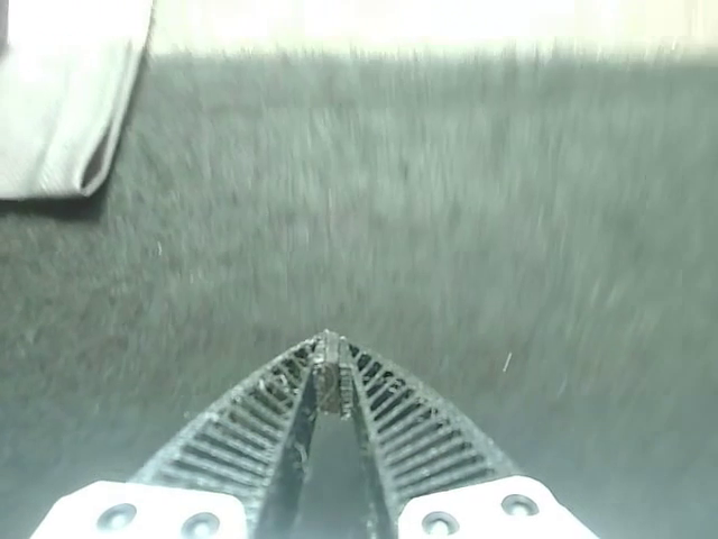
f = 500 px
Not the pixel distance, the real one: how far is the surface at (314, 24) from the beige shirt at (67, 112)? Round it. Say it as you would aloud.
Nine centimetres
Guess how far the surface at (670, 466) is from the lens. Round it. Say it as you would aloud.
Fourteen centimetres
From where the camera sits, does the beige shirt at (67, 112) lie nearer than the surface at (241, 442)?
No
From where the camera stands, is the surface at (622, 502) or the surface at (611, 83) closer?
The surface at (622, 502)
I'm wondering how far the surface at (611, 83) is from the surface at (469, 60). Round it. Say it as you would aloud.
Five centimetres
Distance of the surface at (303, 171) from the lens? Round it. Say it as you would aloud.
Sixteen centimetres
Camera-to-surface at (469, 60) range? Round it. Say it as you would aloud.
Seventeen centimetres
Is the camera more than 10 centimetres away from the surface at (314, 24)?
Yes
